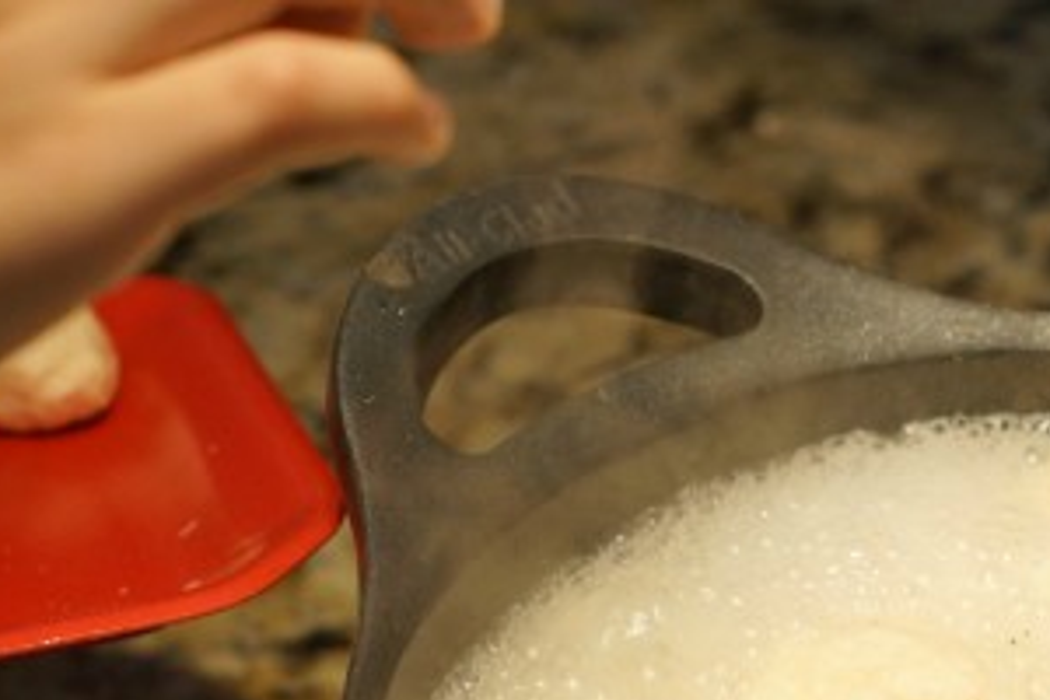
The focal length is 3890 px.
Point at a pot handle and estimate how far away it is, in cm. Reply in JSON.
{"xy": [589, 267], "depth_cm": 64.5}
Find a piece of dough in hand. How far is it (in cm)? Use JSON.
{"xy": [50, 379], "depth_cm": 76.3}
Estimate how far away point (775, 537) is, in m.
0.649
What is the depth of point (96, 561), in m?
0.732
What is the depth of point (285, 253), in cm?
93.3
